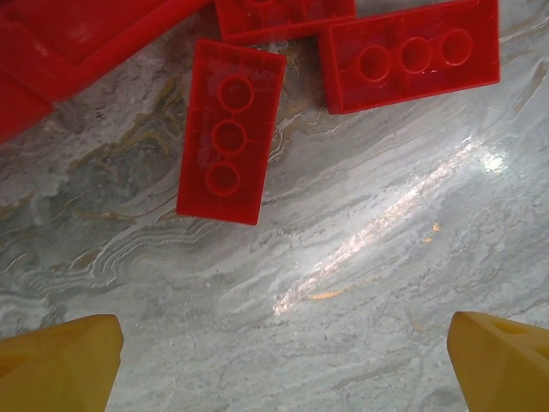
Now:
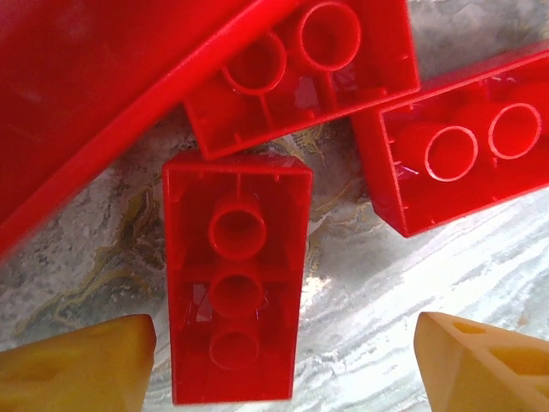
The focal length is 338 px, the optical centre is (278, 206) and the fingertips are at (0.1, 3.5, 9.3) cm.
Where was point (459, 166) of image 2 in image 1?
[380, 72]
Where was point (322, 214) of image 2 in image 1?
[294, 114]
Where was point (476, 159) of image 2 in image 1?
[390, 69]
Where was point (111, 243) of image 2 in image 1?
[147, 111]
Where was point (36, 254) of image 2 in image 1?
[96, 111]
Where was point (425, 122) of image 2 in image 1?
[361, 43]
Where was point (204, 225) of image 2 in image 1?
[215, 86]
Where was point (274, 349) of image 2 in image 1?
[248, 186]
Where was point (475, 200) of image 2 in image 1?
[389, 96]
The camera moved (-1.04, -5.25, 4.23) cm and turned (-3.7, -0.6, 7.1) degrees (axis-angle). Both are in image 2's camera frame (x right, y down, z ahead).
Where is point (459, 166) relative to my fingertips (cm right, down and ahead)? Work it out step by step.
In image 1: (380, 72)
Lens distortion: small
Corrected for the turn = (380, 72) rotated by (3.7, 0.6, -7.1) degrees = (368, 33)
Disparity in y = 33 - 166 = -133 px
Pixels from centre = 33 - 206 = -173 px
Depth = (focal length * move down - pixels from centre * move ahead) / disparity = (338 * (-5.25) - (-173) * 4.23) / (-133) = (-1774.5 - (-731.79)) / (-133) = -1042.71 / (-133) = 7.8 cm
Right of the camera = (x - centre x) * depth / focal length = (459 - 278) * 7.8 / 338 = 4.2 cm
Down from the camera = (y - centre y) * depth / focal length = (166 - 206) * 7.8 / 338 = -0.9 cm
Offset = (right, down, depth) - fingertips = (4.2, -0.9, 7.8) - (0.1, 3.5, 9.3) = (4.1, -4.4, -1.5) cm
Between the fingers? no
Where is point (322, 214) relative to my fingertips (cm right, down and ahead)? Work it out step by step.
In image 1: (294, 114)
Lens distortion: small
Corrected for the turn = (294, 114) rotated by (3.7, 0.6, -7.1) degrees = (285, 89)
Disparity in y = 89 - 214 = -125 px
Pixels from centre = 89 - 206 = -117 px
Depth = (focal length * move down - pixels from centre * move ahead) / disparity = (338 * (-5.25) - (-117) * 4.23) / (-125) = (-1774.5 - (-494.91)) / (-125) = -1279.59 / (-125) = 10.2 cm
Right of the camera = (x - centre x) * depth / focal length = (322 - 278) * 10.2 / 338 = 1.3 cm
Down from the camera = (y - centre y) * depth / focal length = (214 - 206) * 10.2 / 338 = 0.2 cm
Offset = (right, down, depth) - fingertips = (1.3, 0.2, 10.2) - (0.1, 3.5, 9.3) = (1.2, -3.3, 0.9) cm
Between the fingers? no
